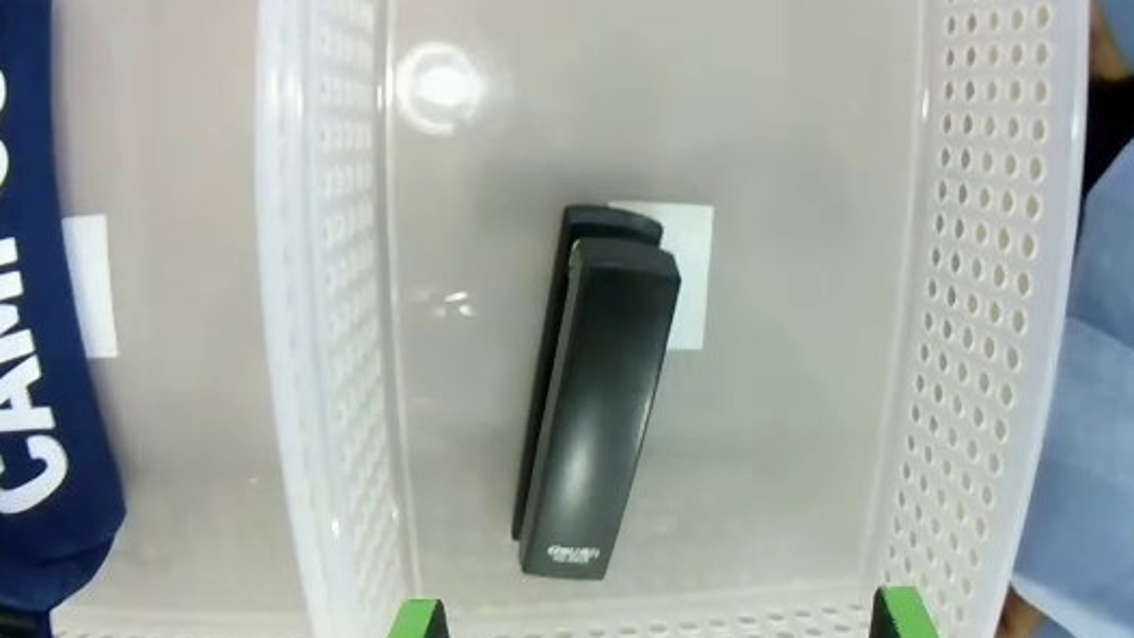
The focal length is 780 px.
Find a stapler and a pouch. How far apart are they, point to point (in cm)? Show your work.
Stapler: pixel (596, 399), depth ≈ 21.8 cm
Pouch: pixel (26, 354), depth ≈ 20.2 cm
Gap in the image plane ≈ 19.3 cm
Depth gap = 21.8 − 20.2 = 1.6 cm
Distance = √(gap in the image plane² + depth gap²) = √(19.3² + 1.6²) = 19.4 cm
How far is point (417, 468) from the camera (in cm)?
26.4
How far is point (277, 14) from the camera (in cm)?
14.7
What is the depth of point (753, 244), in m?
0.262
